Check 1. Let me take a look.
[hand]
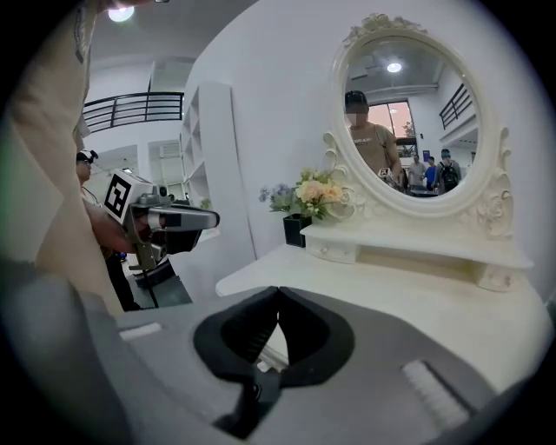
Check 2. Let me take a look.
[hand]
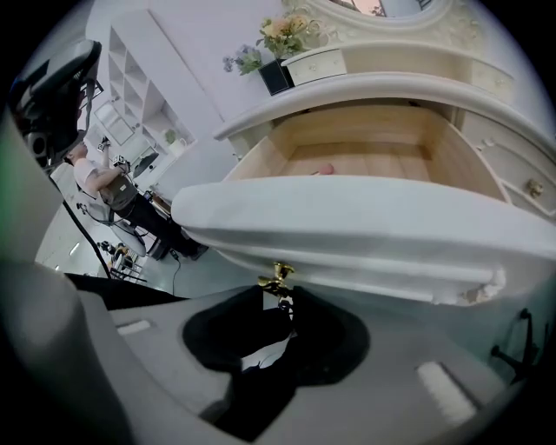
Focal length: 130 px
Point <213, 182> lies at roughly 843 mm from the camera.
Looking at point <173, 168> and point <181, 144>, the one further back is point <181, 144>.
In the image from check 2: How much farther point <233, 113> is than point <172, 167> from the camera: 101 mm.
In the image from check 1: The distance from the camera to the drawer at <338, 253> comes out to 383 mm.
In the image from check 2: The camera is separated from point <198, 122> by 651 mm.
